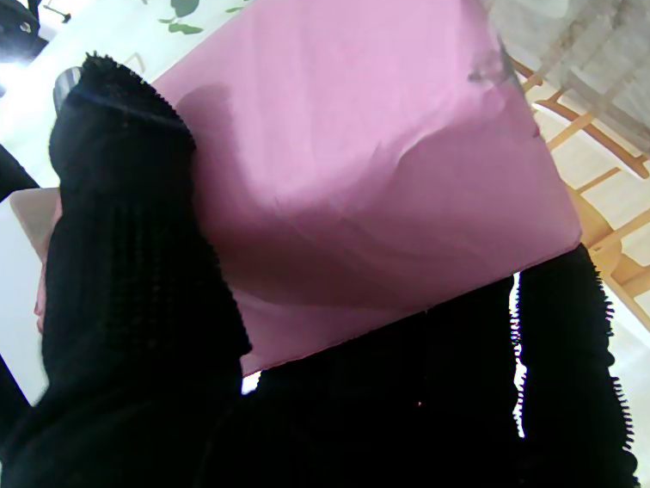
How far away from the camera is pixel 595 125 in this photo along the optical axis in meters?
0.462

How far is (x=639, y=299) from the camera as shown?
1.197 feet

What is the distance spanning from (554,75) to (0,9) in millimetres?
462

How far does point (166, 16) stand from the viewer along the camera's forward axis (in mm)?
997

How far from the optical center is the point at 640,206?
403 mm

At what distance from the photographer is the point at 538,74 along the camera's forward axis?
52.5 cm

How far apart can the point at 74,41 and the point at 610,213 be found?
3.624 ft

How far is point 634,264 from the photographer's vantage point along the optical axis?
1.247 feet

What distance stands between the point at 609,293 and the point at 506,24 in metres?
0.291

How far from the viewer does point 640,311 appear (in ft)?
1.180

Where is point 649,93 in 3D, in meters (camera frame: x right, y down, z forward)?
(0.233, -0.108, 0.323)

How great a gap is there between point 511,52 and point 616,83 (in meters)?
0.206

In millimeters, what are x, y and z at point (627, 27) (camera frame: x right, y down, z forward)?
(186, -133, 279)

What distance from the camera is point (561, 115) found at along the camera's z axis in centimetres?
49.0

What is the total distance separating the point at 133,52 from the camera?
1.003 meters

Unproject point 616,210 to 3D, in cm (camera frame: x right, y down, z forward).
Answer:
(26.7, -3.1, 41.2)
